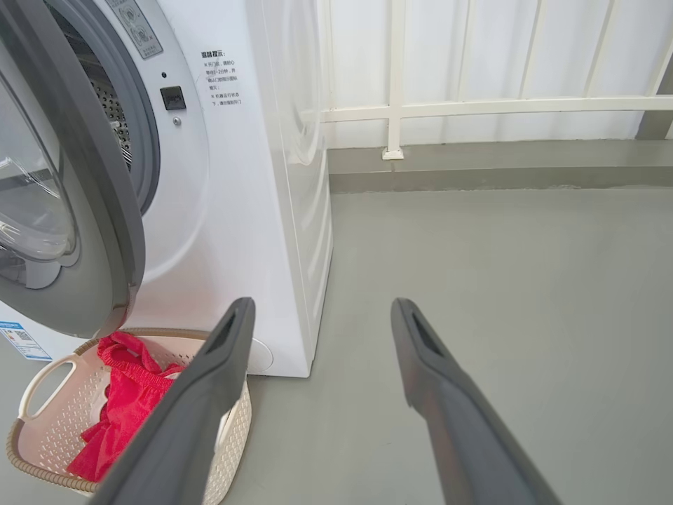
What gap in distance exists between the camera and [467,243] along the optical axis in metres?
0.945

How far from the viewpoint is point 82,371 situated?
19.66 inches

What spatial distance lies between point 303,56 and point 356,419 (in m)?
0.566

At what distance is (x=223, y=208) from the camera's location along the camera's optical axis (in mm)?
399

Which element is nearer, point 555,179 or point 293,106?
point 293,106

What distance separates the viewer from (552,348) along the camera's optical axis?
2.082ft

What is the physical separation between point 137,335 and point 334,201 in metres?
0.819

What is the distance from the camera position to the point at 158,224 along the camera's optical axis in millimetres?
441

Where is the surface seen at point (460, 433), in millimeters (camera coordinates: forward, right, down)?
(66, 24, 36)

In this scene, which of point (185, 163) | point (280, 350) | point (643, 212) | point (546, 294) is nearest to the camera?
point (185, 163)

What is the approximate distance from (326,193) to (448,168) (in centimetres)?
57.0

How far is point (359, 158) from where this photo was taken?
131.1 centimetres

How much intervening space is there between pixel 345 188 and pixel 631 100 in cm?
96.4

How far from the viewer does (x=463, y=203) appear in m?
1.135

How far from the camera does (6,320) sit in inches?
22.29

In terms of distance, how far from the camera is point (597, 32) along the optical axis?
1.139 metres

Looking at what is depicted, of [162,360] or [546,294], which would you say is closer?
[162,360]

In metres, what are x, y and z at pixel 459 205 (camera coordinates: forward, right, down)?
(1.129, 0.385, -0.147)

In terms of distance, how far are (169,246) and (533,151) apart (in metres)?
1.261

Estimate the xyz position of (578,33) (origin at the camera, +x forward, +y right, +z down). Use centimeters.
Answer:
(114.5, 75.3, -68.5)

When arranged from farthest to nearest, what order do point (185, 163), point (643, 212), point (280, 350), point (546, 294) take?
point (643, 212) → point (546, 294) → point (280, 350) → point (185, 163)

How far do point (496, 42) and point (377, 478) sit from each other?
1302 mm

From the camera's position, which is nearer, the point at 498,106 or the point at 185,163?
the point at 185,163
